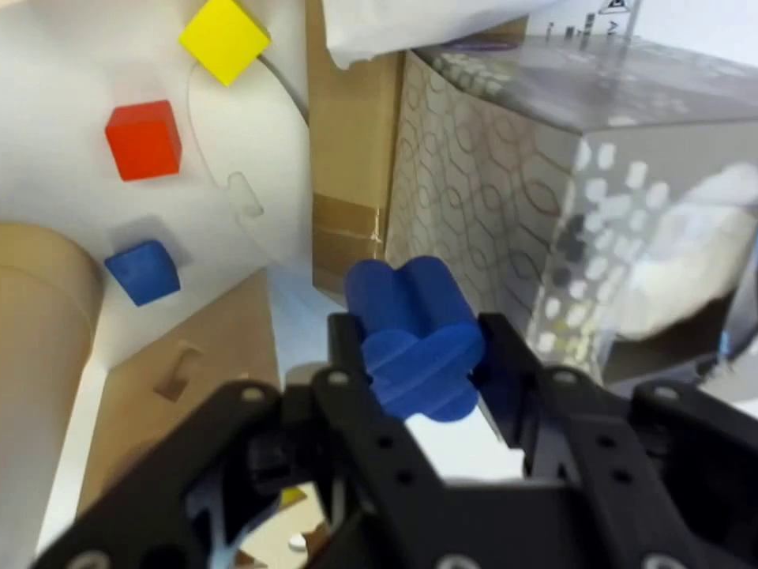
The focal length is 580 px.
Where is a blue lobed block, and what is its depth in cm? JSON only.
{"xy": [423, 379], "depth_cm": 15.5}
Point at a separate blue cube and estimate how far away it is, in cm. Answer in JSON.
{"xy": [145, 272], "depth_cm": 33.0}
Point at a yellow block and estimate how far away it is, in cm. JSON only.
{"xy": [224, 39], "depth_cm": 26.3}
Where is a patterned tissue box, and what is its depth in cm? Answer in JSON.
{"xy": [510, 197], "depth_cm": 17.8}
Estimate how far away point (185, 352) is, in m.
0.34
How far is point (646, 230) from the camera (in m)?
0.16
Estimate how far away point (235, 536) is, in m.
0.11
